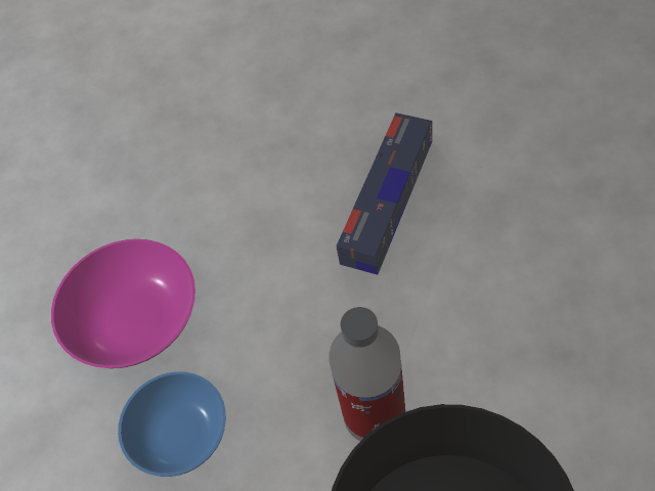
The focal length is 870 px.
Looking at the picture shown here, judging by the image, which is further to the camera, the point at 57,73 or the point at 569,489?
the point at 57,73

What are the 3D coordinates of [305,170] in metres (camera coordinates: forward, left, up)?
(1.032, 0.026, 0.090)

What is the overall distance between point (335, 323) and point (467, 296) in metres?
0.143

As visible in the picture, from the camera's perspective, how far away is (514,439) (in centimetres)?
73.8

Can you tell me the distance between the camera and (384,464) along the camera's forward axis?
79.4 centimetres

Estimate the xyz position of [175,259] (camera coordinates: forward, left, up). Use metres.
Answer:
(0.941, 0.165, -0.015)

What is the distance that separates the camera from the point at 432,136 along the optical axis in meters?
1.026

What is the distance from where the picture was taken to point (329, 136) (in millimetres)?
1056

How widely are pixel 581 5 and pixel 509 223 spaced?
358 mm

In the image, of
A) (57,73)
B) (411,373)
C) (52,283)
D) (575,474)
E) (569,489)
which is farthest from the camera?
(57,73)

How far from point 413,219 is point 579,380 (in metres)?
0.254

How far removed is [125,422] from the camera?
85.3 cm

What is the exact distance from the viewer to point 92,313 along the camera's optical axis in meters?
0.948

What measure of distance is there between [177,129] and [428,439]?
52.3cm

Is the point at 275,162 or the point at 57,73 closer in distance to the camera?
the point at 275,162

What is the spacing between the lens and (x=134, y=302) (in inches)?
37.56

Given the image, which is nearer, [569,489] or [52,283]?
[569,489]

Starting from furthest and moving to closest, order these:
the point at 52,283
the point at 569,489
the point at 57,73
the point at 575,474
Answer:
the point at 57,73 → the point at 52,283 → the point at 575,474 → the point at 569,489

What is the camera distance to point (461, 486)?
0.805 metres

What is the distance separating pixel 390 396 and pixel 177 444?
23.6cm

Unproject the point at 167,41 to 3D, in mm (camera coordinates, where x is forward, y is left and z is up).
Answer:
(1179, 218, 278)

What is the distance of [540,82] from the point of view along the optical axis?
1.066 meters

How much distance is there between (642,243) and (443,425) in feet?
1.076
